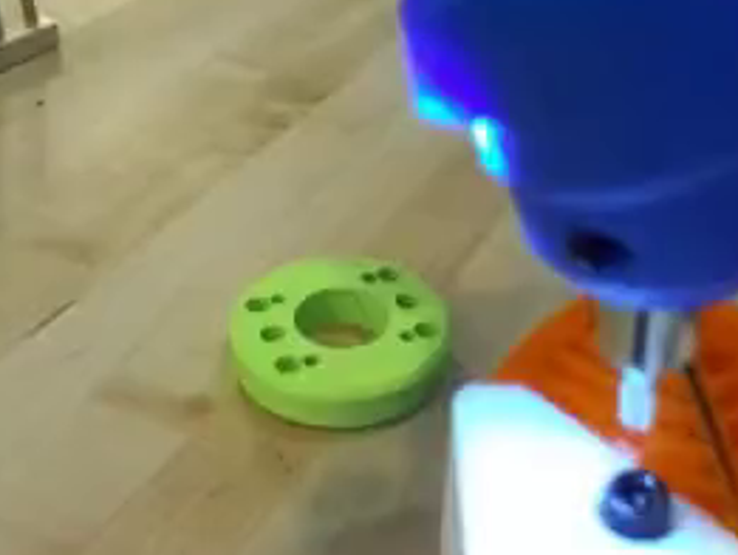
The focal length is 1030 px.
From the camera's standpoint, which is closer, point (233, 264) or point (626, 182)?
point (626, 182)

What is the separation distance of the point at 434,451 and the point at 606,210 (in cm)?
29.7

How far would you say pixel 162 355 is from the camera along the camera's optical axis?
421 mm

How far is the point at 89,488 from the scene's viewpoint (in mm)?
367

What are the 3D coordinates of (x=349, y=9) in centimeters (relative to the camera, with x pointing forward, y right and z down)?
(70.3, -1.3, -18.3)

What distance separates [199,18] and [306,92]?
0.417ft

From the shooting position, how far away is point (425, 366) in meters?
0.395

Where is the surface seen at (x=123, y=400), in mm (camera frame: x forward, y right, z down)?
(402, -94, 47)

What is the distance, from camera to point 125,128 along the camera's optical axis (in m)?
0.567

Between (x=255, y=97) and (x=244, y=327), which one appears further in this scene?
(x=255, y=97)

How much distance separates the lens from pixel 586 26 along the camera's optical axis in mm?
82

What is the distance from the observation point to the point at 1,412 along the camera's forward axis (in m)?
0.395

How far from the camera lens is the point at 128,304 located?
0.447 m

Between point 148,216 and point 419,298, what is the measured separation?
15.3 centimetres

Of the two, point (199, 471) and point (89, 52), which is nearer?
point (199, 471)

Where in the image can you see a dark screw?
[637, 505]

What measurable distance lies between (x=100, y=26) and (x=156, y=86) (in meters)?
0.093

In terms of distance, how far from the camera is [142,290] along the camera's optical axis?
0.454 metres
